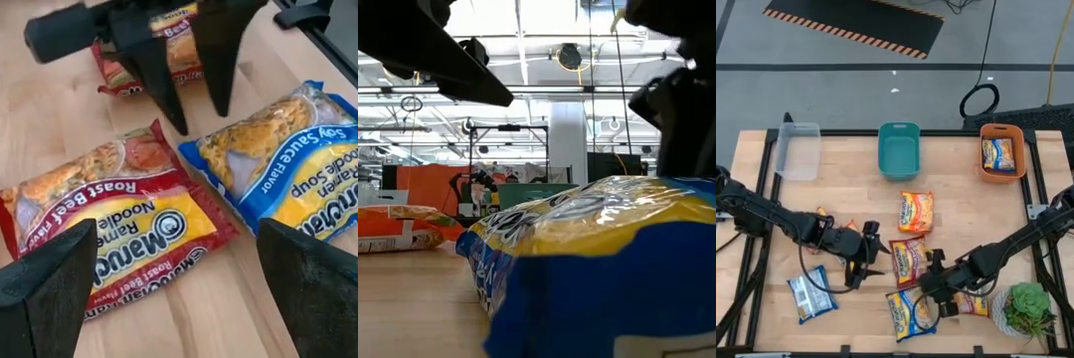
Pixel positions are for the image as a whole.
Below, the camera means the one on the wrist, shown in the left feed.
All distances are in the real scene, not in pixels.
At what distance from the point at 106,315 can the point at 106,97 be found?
0.662ft

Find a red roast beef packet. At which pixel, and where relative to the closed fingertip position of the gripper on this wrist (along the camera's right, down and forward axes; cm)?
[118,224], offset (-3.9, 0.9, 9.6)

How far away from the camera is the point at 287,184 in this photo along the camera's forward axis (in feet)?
0.707

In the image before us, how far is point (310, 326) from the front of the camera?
81 mm

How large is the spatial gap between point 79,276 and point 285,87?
0.954 feet

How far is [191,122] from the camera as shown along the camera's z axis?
0.294 m

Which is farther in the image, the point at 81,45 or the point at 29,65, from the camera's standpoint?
the point at 29,65

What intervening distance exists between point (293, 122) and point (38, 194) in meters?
0.188

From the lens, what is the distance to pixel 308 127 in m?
0.239

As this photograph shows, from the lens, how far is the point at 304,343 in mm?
85

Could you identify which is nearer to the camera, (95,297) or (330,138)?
(95,297)

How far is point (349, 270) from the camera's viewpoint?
0.236 feet

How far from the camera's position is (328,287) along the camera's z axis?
0.074 meters

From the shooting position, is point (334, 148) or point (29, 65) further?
point (29, 65)

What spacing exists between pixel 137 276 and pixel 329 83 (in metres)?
0.257

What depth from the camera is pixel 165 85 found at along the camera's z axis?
0.205 meters

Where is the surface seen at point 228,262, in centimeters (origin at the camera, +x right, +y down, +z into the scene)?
(3.4, 5.7, 22.3)

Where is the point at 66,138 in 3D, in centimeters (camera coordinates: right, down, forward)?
(-10.1, -3.6, 28.3)
